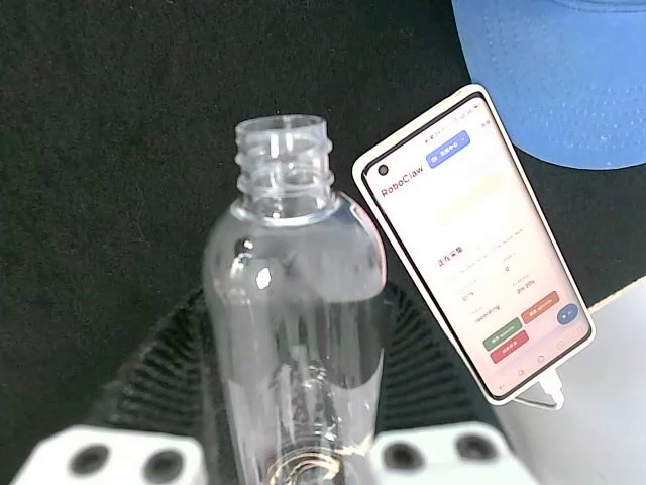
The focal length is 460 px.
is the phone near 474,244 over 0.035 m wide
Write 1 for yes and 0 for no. 1
